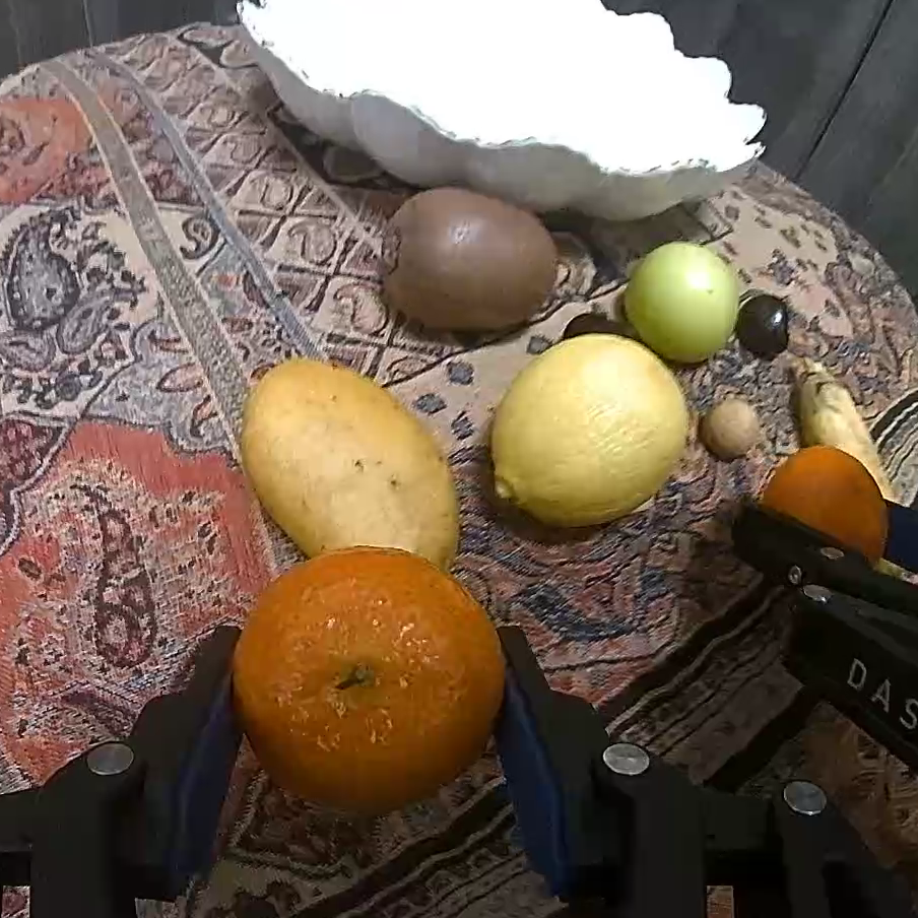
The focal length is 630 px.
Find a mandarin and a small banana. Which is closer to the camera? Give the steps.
Mandarin: pixel (365, 661), depth ≈ 9.0 cm
Small banana: pixel (828, 418), depth ≈ 20.6 cm
Depths: 9.0 < 20.6
Closer: mandarin
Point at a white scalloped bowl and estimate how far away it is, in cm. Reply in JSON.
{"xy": [483, 79], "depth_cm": 33.1}
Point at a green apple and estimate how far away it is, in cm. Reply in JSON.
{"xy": [680, 299], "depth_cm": 20.9}
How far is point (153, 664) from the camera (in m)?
0.16
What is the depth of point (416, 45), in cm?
33.4
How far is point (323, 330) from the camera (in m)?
0.23
